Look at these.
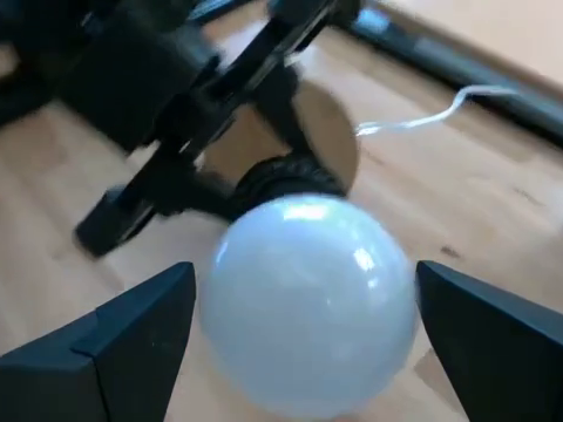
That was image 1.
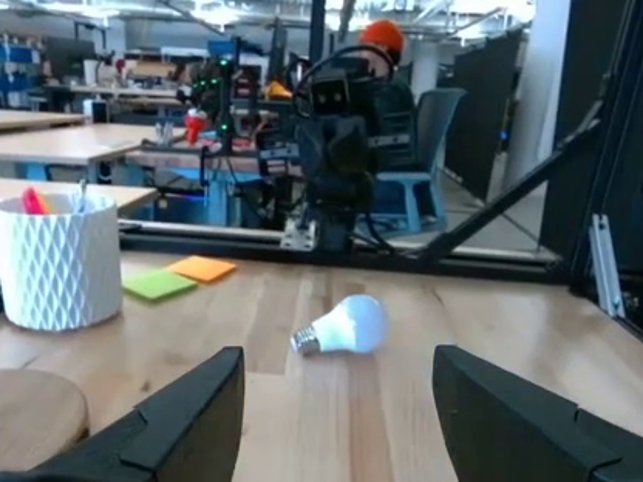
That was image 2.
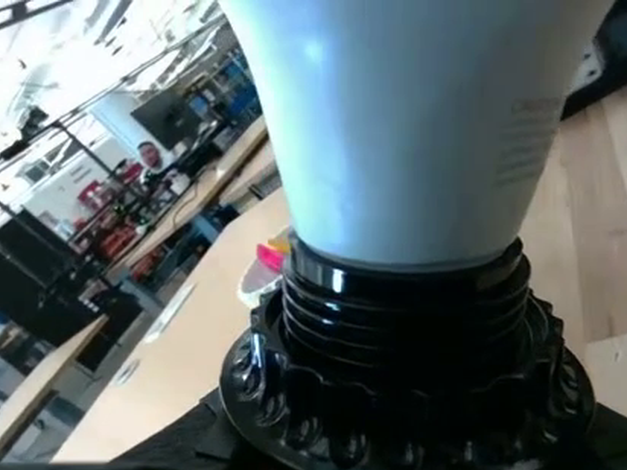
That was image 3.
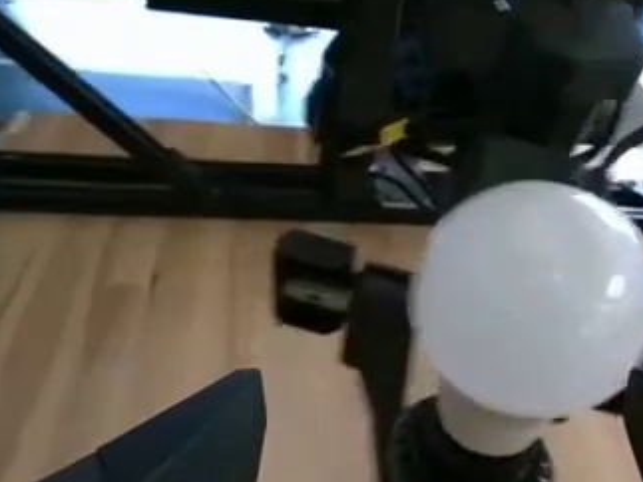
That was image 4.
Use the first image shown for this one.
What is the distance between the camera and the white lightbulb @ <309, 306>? 9.1 centimeters
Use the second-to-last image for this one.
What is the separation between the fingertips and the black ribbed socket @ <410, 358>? 4.2 centimeters
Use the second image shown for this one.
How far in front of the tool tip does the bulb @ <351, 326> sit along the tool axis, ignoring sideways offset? 34.4 centimeters
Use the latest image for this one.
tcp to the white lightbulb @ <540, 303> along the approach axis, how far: 4.5 centimeters
